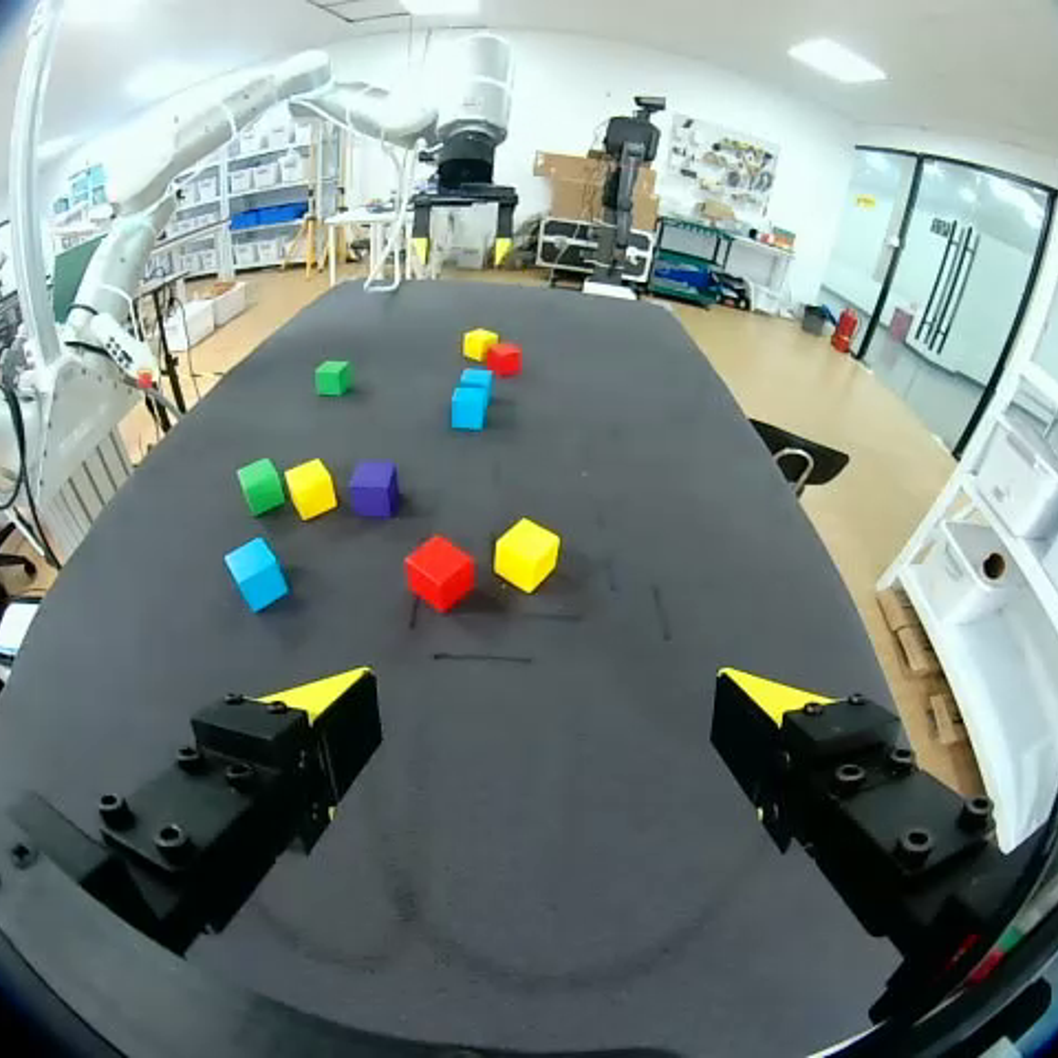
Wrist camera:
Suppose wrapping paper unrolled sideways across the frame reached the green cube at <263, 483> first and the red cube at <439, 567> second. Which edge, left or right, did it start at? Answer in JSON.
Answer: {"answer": "left"}
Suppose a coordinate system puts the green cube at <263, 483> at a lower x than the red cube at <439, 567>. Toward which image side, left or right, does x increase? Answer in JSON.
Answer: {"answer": "right"}
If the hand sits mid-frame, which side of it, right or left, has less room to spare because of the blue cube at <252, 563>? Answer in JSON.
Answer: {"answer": "left"}
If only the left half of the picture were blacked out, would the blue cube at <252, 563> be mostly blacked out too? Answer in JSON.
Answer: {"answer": "yes"}
